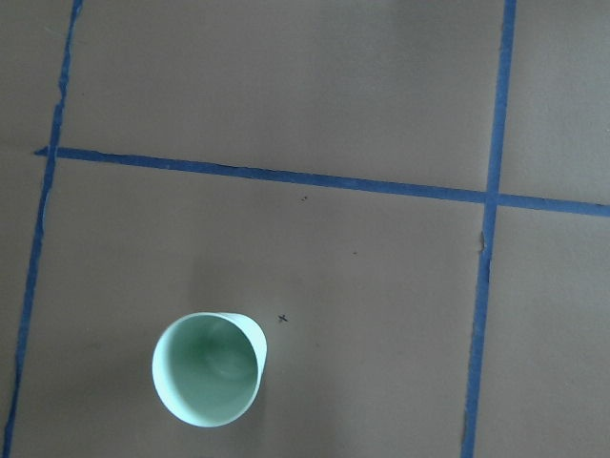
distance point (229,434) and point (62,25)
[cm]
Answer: 41.0
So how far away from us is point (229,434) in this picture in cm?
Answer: 38.0
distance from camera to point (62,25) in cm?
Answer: 42.0
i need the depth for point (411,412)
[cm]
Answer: 36.8
